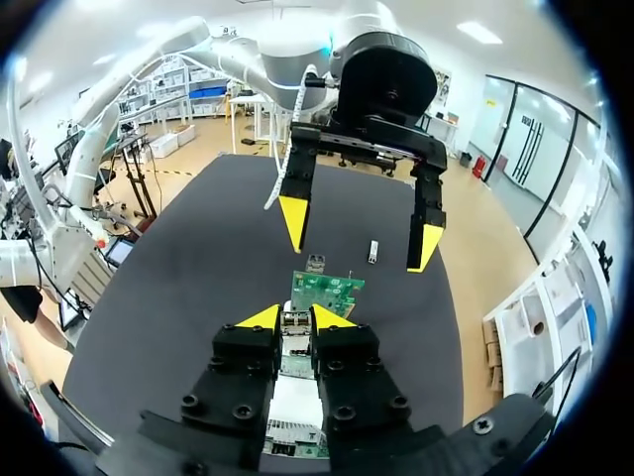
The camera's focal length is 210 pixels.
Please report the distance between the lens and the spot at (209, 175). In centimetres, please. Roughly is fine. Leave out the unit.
57
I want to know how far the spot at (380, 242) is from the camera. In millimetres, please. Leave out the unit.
431
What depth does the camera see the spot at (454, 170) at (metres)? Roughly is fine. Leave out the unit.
3.01
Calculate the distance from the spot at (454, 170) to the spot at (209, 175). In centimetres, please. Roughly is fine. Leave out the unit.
404
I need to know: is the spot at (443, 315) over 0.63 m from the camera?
Nope
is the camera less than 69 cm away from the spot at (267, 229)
Yep
